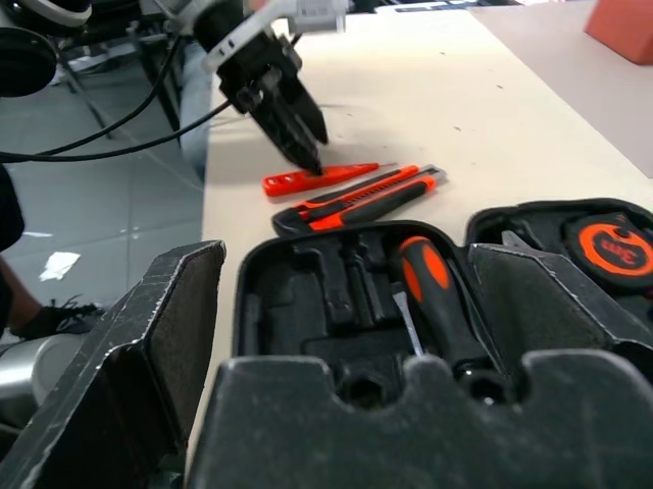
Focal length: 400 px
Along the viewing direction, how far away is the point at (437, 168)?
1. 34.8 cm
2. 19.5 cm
1.
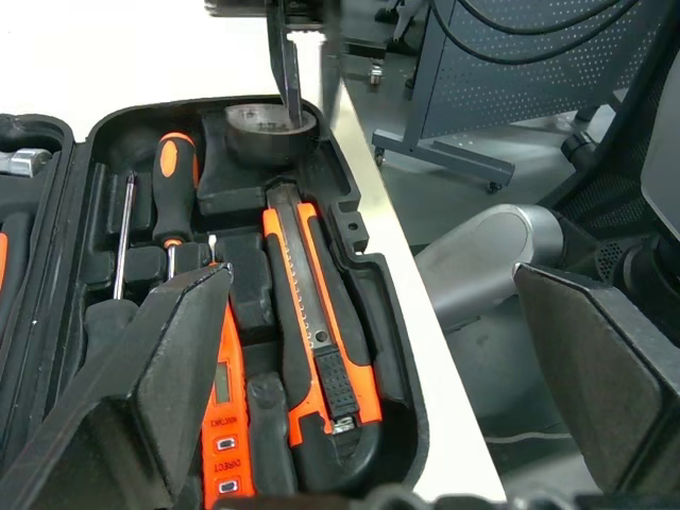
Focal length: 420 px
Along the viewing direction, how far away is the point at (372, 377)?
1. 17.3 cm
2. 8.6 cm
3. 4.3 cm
1.
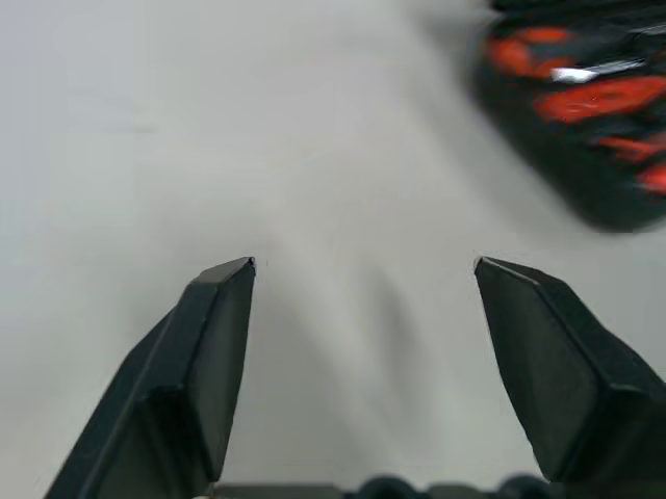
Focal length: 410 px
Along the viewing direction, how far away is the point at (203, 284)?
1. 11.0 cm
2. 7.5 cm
2.
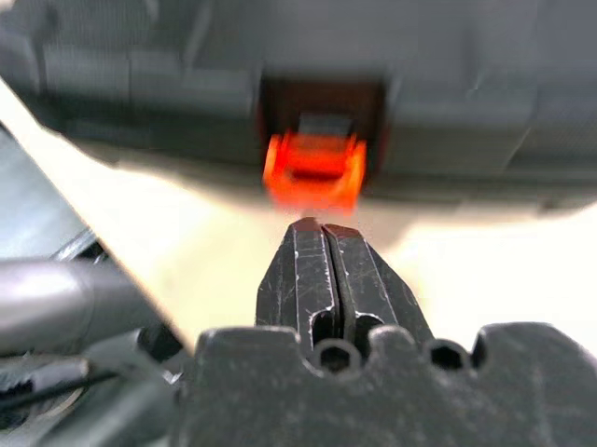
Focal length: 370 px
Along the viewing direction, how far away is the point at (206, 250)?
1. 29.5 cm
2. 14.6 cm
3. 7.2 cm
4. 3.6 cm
2.
